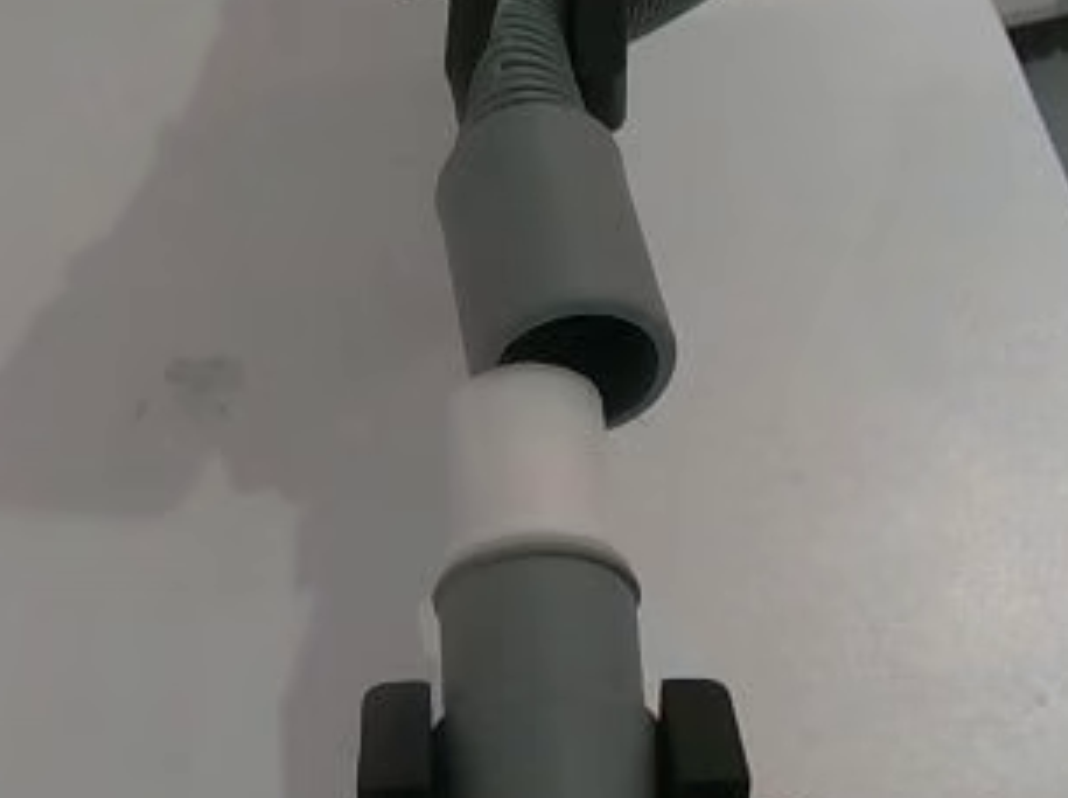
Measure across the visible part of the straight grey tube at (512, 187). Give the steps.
True size ~ 2.8 cm
Endpoints: (439, 206), (622, 160)
Size in pixels = sqrt((622 - 439)**2 + (206 - 160)**2) = 189 px
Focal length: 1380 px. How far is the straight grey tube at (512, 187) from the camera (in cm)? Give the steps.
Depth = focal length * true size / size in pixels = 1380 * 2.8 / 189 = 20.4 cm
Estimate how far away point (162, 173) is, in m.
0.335
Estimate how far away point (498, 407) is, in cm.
18.4
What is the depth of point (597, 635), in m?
0.168
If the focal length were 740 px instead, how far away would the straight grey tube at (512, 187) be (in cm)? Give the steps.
Depth = focal length * true size / size in pixels = 740 * 2.8 / 189 = 11.0 cm
